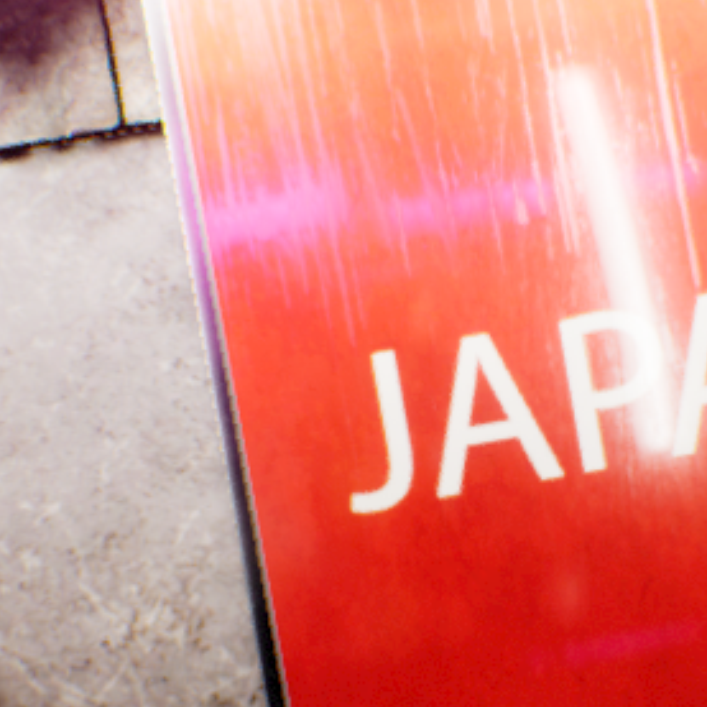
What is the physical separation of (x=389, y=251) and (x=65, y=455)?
5.50ft

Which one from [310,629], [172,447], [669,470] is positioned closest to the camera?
[669,470]

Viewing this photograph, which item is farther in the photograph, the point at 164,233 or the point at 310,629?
the point at 164,233

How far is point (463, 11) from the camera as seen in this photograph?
257cm

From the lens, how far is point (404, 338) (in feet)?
8.26

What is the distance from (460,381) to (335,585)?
2.42 ft

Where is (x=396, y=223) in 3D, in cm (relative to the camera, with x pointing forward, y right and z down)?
(255, 15, -39)

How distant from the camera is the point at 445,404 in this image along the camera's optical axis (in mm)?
2476

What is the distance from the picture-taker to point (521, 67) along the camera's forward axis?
2518mm

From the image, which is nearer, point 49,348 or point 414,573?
point 414,573

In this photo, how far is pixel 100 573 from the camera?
3367 mm

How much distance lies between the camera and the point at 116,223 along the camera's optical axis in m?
3.45

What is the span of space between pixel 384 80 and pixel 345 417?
103 centimetres

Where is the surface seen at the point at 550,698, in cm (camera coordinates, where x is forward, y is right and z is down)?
(234, 60, 105)

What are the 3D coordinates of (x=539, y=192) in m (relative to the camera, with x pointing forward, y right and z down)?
(2.47, 0.57, -0.48)

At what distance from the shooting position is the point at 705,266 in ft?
7.74

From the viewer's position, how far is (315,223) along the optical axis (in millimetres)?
2601

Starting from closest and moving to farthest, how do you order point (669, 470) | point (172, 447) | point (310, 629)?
point (669, 470)
point (310, 629)
point (172, 447)

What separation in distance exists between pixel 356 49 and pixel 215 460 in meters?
1.61

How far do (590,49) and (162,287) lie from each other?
6.05ft

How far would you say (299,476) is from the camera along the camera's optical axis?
8.35 feet

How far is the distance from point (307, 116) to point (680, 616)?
190 centimetres

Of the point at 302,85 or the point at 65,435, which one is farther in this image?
the point at 65,435
